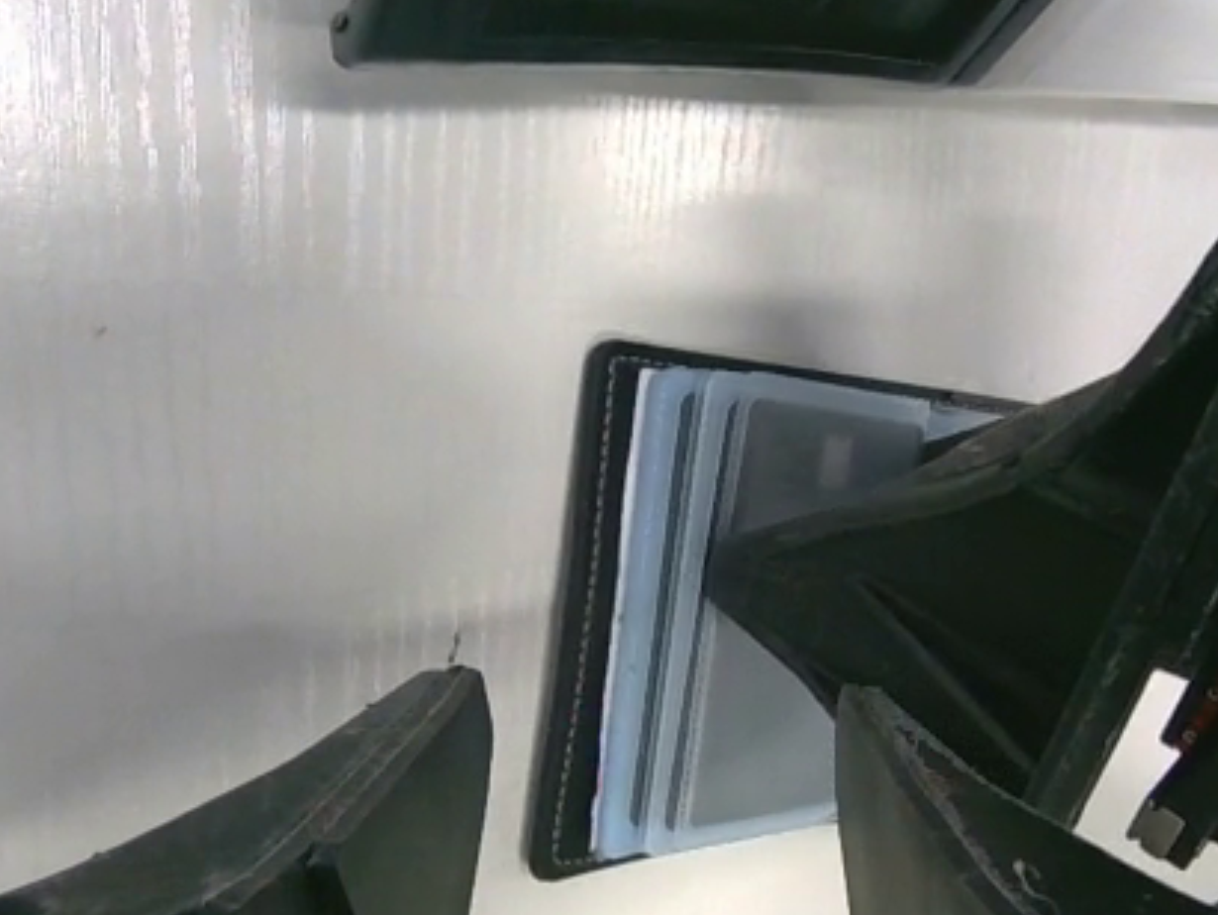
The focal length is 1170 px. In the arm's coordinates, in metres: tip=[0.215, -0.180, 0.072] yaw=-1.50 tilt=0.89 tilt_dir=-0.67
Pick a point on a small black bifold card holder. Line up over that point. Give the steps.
Small black bifold card holder: pixel (770, 444)
Spot straight below the gripper: (427, 586)
Gap right in the picture ≈ 0.069 m
Gap up in the picture ≈ 0.018 m
Picture right, in the arm's axes = (cos(yaw), sin(yaw)) = (cos(-1.50), sin(-1.50)) = (0.071, -0.997)
Picture up, in the arm's axes = (-sin(yaw), cos(yaw)) = (0.997, 0.071)
Move = gap right · picture right + gap up · picture up = 0.069 · (0.071, -0.997) + 0.018 · (0.997, 0.071) = (0.023, -0.068) m
Target = tip + move = (0.215, -0.180) + (0.023, -0.068) = (0.238, -0.248) m
Distance to move = √(0.023² + (-0.068)²) = 0.072 m
Lined up already (within 0.02 m)? 0.072 ≥ 0.02, so no
